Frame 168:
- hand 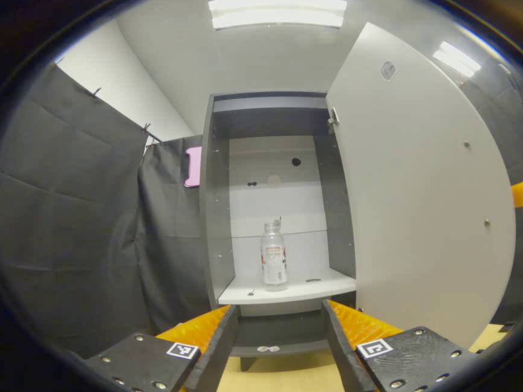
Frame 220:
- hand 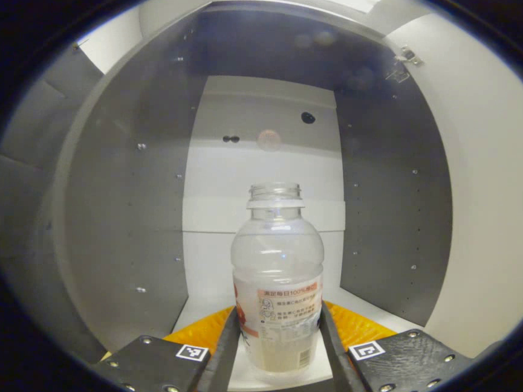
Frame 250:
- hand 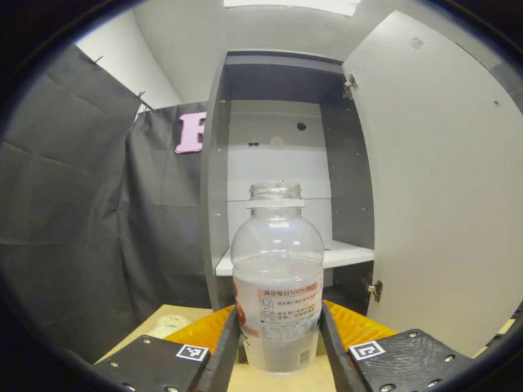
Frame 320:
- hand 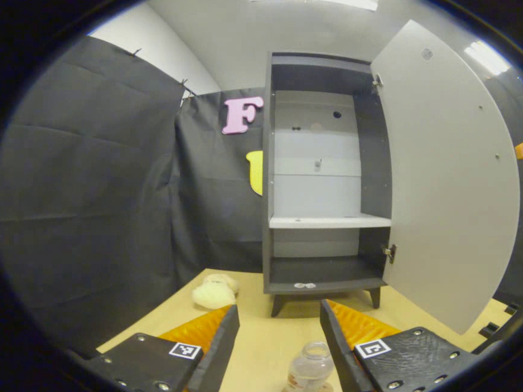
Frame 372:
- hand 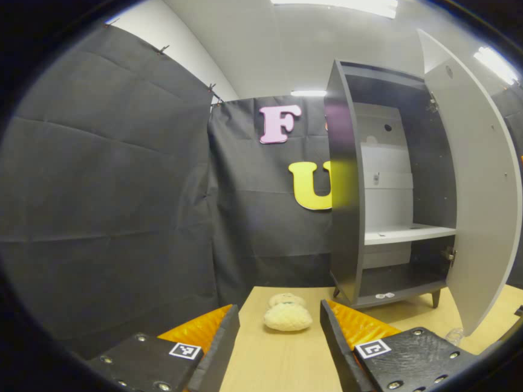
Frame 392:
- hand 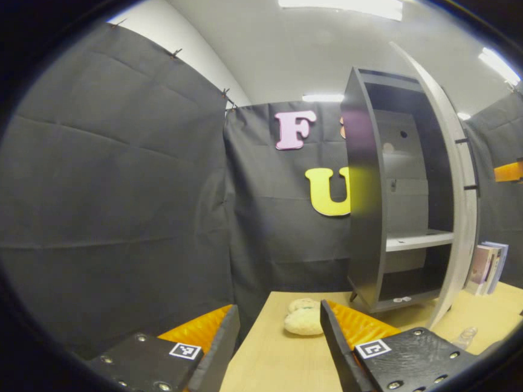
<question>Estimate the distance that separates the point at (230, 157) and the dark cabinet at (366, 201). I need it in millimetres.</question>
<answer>It's about 918 mm.</answer>
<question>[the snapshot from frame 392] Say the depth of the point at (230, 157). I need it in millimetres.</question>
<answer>Close to 1233 mm.</answer>
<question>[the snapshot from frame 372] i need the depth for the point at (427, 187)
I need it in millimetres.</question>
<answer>It's 564 mm away.</answer>
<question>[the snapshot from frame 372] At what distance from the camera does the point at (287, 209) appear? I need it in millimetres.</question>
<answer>Close to 1053 mm.</answer>
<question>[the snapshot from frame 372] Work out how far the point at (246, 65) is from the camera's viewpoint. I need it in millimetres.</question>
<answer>2295 mm from the camera.</answer>
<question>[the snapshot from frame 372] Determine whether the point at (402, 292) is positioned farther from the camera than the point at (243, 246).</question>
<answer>No</answer>
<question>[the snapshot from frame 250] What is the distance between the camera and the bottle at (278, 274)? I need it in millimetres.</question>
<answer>I'd estimate 98 mm.</answer>
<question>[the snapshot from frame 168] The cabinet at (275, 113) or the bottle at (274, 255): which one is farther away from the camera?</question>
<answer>the cabinet</answer>
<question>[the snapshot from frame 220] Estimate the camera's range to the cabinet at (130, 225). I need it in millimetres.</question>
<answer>163 mm.</answer>
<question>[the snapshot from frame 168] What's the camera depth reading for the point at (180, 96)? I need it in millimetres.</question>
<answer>2399 mm from the camera.</answer>
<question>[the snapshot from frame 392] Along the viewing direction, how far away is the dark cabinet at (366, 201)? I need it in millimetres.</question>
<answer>554 mm from the camera.</answer>
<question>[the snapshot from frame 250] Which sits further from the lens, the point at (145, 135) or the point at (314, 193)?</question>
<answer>That's the point at (145, 135).</answer>
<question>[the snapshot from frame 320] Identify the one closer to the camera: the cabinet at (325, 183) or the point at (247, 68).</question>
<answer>The nearer one is the cabinet at (325, 183).</answer>
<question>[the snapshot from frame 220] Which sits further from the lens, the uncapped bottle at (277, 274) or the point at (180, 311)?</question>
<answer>The point at (180, 311) is the more distant one.</answer>
